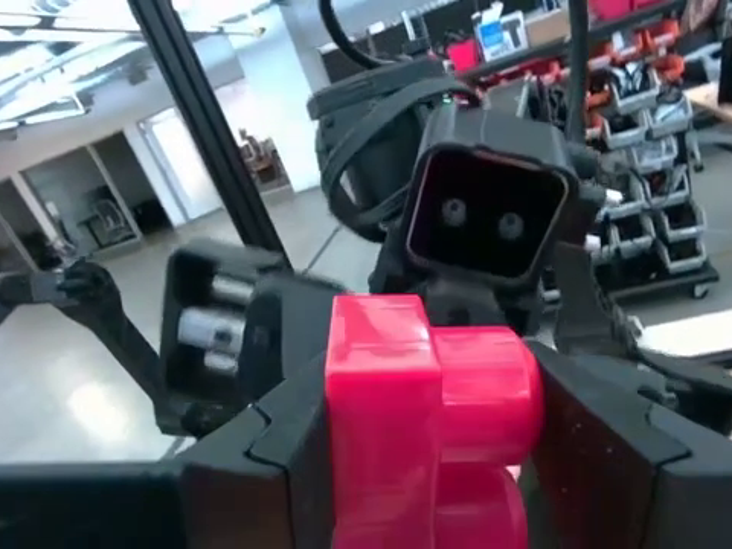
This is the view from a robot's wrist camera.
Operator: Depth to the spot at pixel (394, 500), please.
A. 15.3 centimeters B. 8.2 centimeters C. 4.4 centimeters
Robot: B. 8.2 centimeters
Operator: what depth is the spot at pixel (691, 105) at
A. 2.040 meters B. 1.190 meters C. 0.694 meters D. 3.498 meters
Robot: A. 2.040 meters
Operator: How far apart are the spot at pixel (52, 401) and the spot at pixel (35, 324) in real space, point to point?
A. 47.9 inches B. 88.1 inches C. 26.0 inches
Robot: B. 88.1 inches
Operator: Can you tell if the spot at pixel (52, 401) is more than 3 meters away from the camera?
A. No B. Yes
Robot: B. Yes
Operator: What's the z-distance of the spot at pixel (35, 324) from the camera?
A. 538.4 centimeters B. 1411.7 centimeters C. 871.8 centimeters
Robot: A. 538.4 centimeters
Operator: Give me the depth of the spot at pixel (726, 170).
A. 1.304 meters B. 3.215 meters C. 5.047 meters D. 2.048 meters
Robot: B. 3.215 meters
